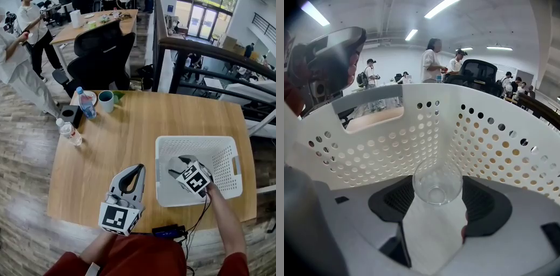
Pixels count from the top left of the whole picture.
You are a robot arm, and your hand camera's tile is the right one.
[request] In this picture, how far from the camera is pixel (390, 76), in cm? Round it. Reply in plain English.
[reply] In camera coordinates, pixel (390, 76) has a depth of 408 centimetres.
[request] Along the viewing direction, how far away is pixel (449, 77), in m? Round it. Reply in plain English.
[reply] Looking through the camera, pixel (449, 77) is about 0.55 metres away.
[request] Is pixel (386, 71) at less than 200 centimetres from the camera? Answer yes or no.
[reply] No.
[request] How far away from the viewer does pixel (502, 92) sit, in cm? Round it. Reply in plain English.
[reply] From the viewpoint of this photo, pixel (502, 92) is 44 centimetres away.
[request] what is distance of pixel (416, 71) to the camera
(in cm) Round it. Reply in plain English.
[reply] Seen from the camera, pixel (416, 71) lies at a depth of 446 centimetres.
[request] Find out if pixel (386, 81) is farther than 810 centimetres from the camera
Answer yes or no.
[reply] No.
